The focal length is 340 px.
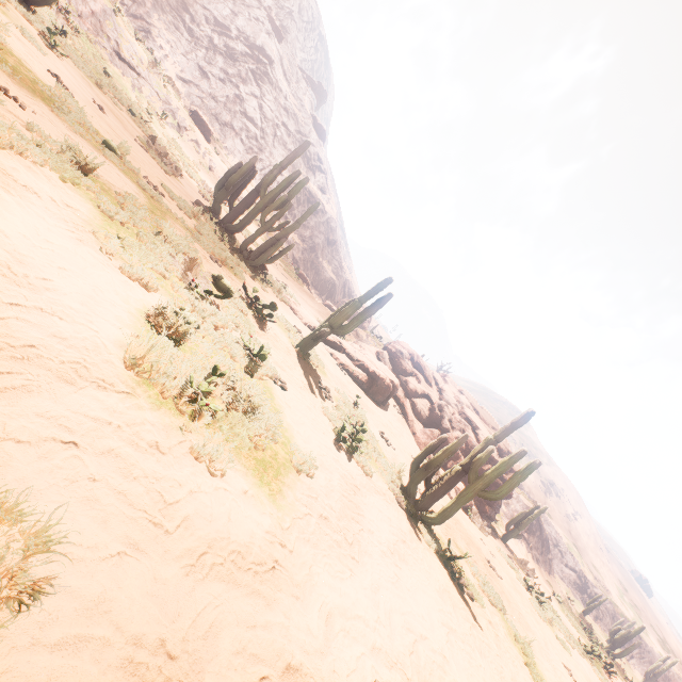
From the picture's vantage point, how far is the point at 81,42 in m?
16.5

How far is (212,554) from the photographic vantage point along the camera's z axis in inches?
101

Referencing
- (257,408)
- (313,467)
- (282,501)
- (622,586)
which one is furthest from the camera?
(622,586)

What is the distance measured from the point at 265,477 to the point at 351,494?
236cm

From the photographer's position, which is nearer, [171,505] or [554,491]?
[171,505]

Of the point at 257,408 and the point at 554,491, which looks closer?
the point at 257,408

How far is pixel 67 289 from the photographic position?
3.34 m

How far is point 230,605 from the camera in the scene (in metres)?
2.38

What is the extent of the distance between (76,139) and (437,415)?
1931cm

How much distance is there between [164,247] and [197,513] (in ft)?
16.6

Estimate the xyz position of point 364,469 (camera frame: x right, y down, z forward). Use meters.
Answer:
(0.52, 2.78, 7.38)

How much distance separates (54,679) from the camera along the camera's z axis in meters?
1.44

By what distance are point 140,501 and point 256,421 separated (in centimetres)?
206

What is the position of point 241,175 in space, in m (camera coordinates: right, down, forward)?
(-4.28, -7.13, 14.66)

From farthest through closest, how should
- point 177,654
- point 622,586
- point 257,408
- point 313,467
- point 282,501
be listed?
point 622,586
point 313,467
point 257,408
point 282,501
point 177,654

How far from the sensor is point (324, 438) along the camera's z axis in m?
6.67

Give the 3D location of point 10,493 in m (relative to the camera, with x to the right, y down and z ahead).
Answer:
(-1.70, 0.79, 1.75)

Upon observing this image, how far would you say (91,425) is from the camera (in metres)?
2.46

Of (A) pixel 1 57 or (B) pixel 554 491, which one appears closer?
(A) pixel 1 57

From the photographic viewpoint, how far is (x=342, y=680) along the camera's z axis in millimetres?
2713

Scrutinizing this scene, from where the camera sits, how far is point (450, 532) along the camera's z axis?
1027 centimetres

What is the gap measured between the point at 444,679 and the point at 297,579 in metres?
2.57

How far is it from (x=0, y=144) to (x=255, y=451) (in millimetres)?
4915
